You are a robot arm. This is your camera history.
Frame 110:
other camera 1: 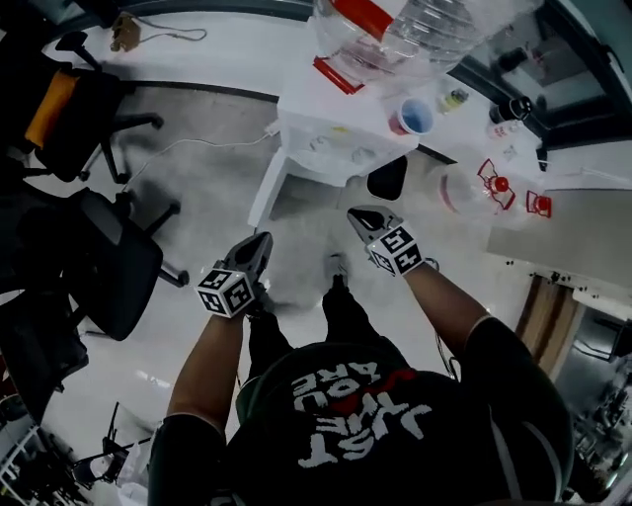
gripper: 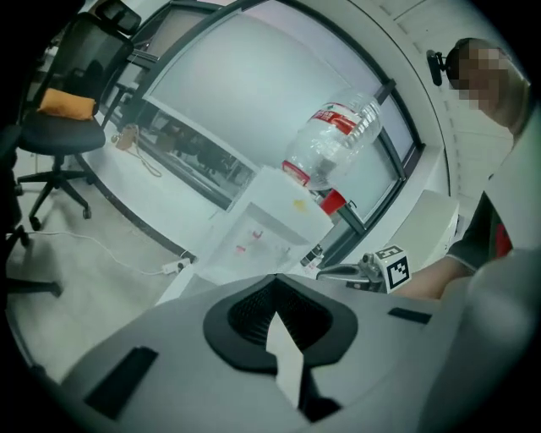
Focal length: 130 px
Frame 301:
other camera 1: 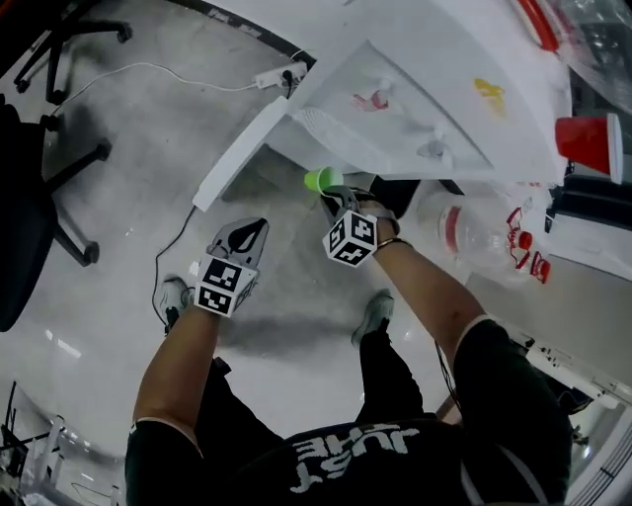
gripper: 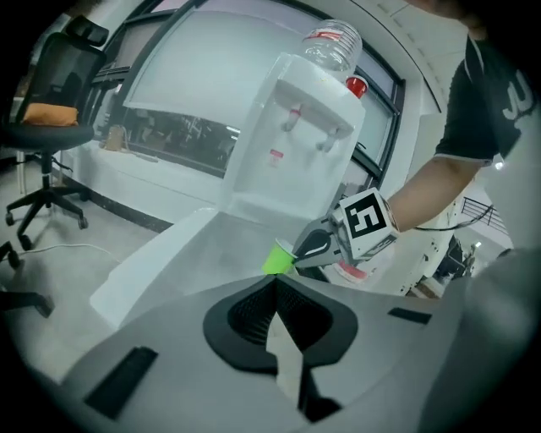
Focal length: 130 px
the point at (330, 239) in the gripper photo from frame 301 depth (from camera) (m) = 0.219
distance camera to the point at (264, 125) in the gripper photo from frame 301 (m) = 0.263
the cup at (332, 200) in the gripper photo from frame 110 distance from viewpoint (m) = 0.381
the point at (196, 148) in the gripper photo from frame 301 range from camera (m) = 0.795
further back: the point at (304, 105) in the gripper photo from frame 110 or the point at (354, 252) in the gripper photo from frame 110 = point at (354, 252) in the gripper photo from frame 110
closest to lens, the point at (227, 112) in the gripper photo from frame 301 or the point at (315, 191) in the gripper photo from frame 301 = point at (315, 191) in the gripper photo from frame 301
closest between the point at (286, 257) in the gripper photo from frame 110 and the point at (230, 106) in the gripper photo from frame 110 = point at (286, 257) in the gripper photo from frame 110
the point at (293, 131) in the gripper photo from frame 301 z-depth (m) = 0.288
